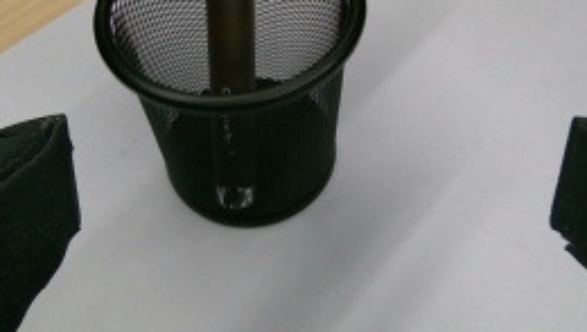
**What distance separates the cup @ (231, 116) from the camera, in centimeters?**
14.7 centimeters

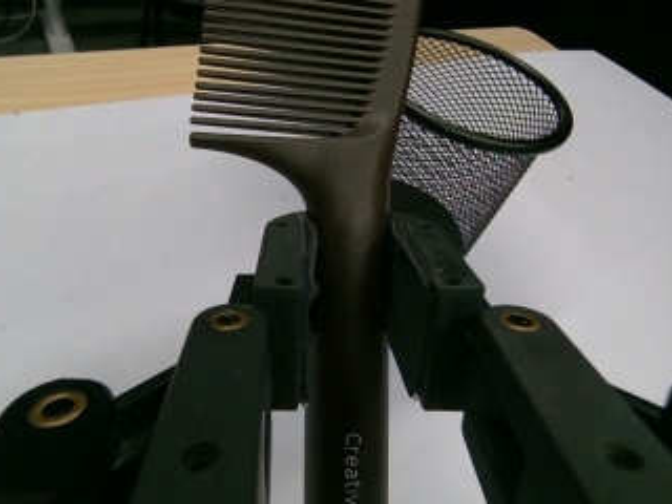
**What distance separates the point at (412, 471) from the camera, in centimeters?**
18.0 centimeters

